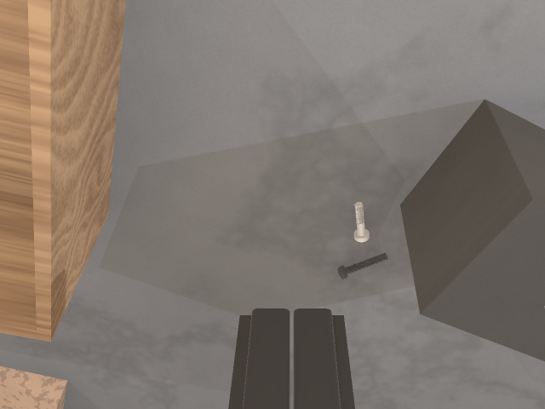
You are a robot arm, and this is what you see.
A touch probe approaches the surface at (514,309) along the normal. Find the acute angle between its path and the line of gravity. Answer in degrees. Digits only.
0

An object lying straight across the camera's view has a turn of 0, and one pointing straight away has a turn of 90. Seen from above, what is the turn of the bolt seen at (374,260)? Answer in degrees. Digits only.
31

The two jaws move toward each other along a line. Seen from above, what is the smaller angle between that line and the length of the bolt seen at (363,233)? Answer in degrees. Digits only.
82

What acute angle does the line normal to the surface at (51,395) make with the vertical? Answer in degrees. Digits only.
90

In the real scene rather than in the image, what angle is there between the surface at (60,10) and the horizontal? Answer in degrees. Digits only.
90

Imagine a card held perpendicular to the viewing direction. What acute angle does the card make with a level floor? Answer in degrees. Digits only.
39

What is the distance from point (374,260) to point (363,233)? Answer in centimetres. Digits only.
1.6

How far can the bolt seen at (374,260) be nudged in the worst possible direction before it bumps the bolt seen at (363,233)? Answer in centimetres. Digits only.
1.1

